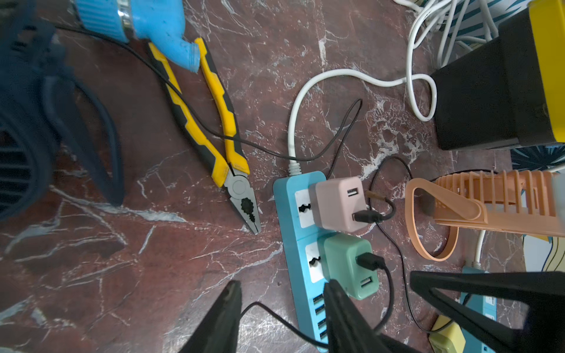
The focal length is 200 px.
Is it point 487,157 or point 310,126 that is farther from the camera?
point 487,157

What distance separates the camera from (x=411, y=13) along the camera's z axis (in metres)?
0.383

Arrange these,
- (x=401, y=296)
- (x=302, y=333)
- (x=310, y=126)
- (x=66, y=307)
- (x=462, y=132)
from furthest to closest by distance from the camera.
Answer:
(x=462, y=132)
(x=401, y=296)
(x=310, y=126)
(x=302, y=333)
(x=66, y=307)

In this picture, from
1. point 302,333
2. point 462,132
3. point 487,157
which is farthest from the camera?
point 487,157

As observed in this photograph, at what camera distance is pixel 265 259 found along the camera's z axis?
20.3 cm

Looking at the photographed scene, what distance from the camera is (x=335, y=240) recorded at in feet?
0.606

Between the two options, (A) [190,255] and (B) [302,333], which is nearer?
(A) [190,255]

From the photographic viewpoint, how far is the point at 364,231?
10.52 inches

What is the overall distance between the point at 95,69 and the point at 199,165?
0.103 metres

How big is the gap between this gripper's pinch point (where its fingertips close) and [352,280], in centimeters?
10.2

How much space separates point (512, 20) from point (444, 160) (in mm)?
206

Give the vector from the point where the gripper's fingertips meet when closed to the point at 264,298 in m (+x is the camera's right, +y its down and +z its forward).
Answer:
(-0.017, 0.065, 0.103)

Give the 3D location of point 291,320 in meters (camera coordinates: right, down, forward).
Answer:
(0.011, 0.143, 0.208)

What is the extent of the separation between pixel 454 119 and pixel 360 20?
228mm

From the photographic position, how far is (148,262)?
0.158m

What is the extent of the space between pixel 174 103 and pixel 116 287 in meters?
0.141

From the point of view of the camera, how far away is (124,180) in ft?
0.514

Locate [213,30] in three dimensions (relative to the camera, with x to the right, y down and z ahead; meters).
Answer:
(-0.070, -0.140, 0.203)

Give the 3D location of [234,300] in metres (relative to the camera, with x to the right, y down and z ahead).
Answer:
(-0.019, 0.048, 0.081)

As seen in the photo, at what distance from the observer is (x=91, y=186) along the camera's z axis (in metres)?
0.147

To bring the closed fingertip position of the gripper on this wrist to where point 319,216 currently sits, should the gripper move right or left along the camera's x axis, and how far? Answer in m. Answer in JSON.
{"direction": "right", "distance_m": 0.036}

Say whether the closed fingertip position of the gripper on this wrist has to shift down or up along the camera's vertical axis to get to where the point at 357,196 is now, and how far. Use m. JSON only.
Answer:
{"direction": "up", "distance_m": 0.035}

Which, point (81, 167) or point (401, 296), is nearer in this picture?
point (81, 167)

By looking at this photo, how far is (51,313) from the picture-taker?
0.132 meters

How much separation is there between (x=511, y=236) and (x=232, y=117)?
714 millimetres

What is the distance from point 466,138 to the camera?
13.14 inches

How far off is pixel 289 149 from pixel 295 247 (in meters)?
0.099
